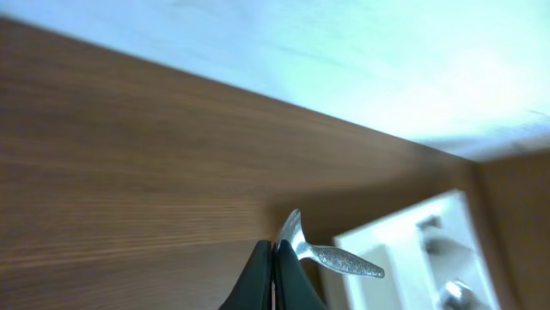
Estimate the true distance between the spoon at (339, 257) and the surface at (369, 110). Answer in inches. 11.4
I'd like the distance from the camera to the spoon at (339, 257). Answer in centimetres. 14.8
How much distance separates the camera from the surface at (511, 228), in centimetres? 87.2
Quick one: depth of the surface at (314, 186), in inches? 12.6
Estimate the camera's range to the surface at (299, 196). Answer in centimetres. 29.7
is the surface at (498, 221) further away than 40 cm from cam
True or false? true
